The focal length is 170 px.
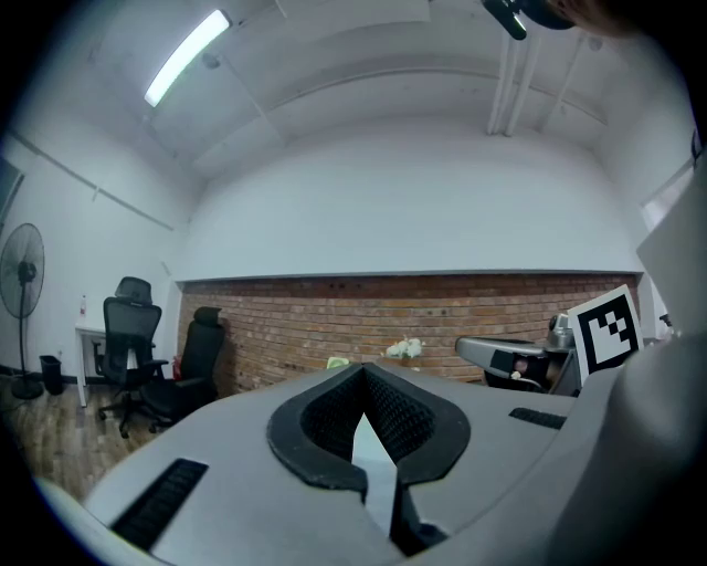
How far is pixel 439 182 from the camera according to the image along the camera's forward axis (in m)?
0.974

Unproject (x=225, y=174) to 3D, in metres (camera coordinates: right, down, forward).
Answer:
(-1.952, -1.578, 1.821)

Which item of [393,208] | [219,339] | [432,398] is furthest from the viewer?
[219,339]

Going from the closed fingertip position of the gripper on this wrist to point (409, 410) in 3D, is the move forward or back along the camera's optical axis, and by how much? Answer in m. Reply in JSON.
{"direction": "back", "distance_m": 0.044}

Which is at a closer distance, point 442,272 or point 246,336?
point 442,272

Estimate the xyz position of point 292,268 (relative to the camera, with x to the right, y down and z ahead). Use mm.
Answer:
(-453, -91, 1090)

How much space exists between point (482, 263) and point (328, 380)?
1014 mm

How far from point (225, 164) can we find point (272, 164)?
1075 millimetres

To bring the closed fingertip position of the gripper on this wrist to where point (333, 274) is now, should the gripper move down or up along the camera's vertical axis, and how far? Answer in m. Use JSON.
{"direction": "up", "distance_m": 0.095}

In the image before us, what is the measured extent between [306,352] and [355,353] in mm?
345

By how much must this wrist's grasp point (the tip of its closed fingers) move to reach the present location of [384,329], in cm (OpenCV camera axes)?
(15.0, 24.2, 88.1)

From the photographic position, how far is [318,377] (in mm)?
91

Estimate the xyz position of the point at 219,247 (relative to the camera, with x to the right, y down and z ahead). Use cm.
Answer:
(-141.6, -34.9, 139.4)

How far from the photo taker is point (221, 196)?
1664 millimetres

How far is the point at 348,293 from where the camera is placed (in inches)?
43.46

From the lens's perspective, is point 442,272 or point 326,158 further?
point 326,158

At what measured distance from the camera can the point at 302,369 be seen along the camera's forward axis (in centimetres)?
104.6

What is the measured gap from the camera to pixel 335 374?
0.095 m

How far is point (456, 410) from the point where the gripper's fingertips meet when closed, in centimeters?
6.6

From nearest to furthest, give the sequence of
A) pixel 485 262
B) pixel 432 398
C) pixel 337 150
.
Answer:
pixel 432 398, pixel 485 262, pixel 337 150

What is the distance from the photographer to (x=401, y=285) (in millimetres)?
1032

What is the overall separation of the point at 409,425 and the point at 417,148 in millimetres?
1583

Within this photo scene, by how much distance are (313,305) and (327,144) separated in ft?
4.986

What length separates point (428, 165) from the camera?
1027 mm

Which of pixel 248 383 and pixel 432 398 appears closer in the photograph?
pixel 432 398

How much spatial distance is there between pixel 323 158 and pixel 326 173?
0.739 feet

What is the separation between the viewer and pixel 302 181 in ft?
4.205
